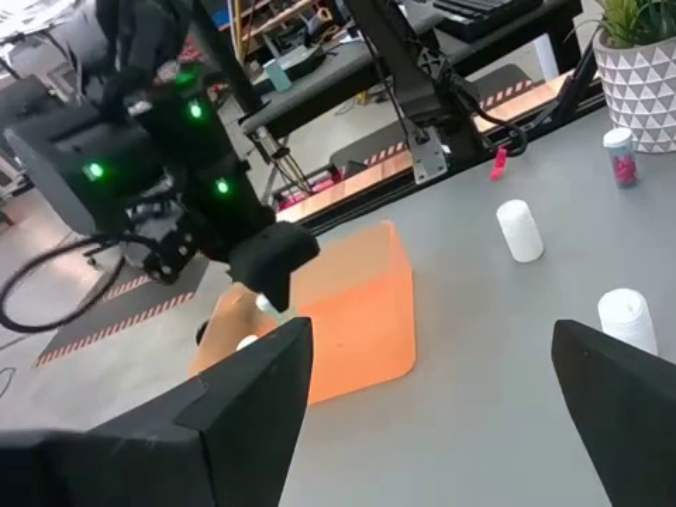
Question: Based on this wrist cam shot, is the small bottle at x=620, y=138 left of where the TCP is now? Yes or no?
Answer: no

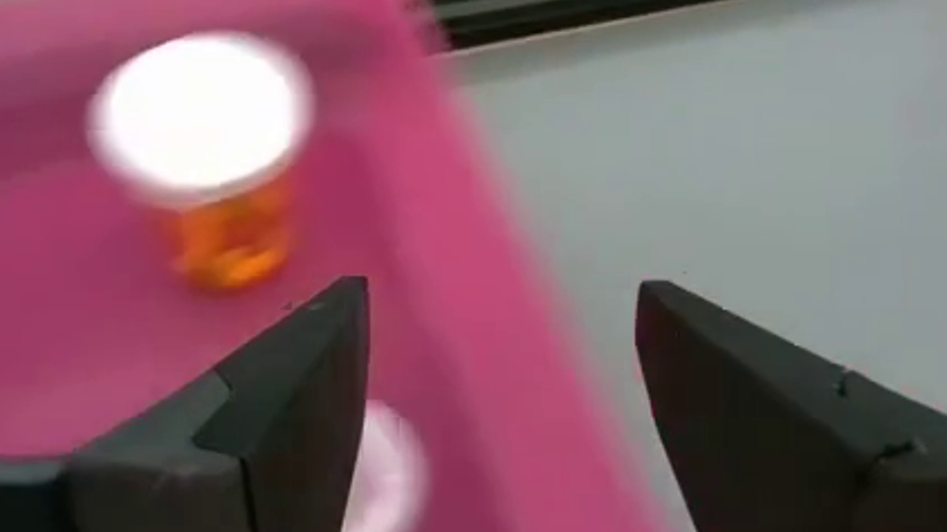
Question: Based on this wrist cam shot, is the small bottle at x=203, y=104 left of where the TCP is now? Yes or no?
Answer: yes

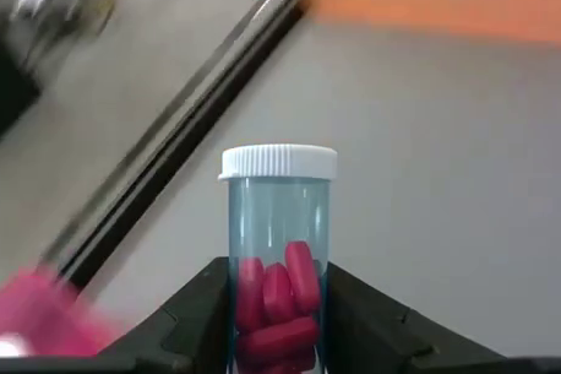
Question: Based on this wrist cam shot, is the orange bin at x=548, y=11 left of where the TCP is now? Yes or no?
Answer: no

